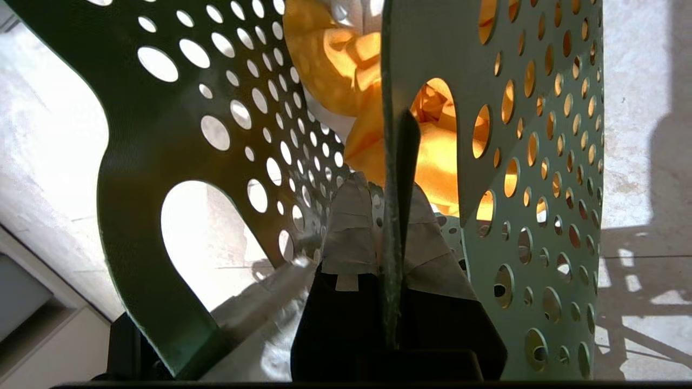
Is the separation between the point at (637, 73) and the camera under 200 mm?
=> No
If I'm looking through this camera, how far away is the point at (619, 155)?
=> The z-distance from the camera to the point at (619, 155) is 369 mm.
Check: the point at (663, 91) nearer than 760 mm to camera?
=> Yes
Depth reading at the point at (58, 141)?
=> The point at (58, 141) lies at roughly 821 mm from the camera.
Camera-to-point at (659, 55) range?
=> In this image, the depth of the point at (659, 55) is roughly 304 mm.
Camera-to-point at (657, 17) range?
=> The point at (657, 17) is at a depth of 289 mm.
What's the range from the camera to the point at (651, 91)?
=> The depth at the point at (651, 91) is 322 mm.
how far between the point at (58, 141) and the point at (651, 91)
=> The estimated distance from the point at (651, 91) to the point at (58, 141) is 1088 mm.
